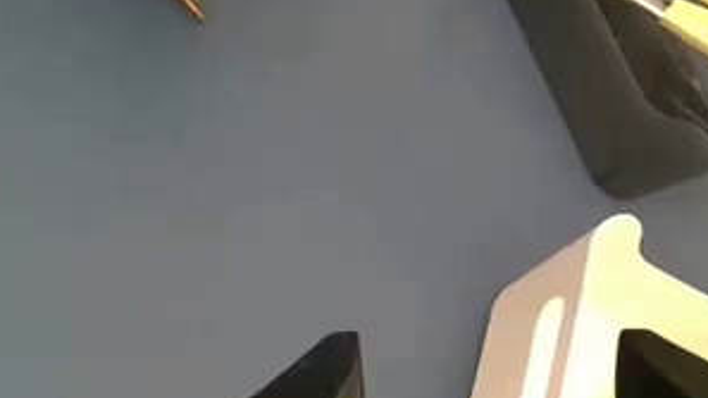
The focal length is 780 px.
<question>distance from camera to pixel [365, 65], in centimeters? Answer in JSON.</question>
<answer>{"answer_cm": 38.9}</answer>
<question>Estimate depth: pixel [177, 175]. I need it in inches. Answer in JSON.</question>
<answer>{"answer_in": 13.0}</answer>
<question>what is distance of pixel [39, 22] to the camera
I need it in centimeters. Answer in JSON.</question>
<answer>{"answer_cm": 33.1}</answer>
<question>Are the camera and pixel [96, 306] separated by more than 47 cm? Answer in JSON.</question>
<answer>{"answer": false}</answer>
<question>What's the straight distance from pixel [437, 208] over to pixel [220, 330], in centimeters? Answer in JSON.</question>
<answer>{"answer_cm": 12.2}</answer>
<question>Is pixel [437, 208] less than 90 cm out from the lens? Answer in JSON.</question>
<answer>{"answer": true}</answer>
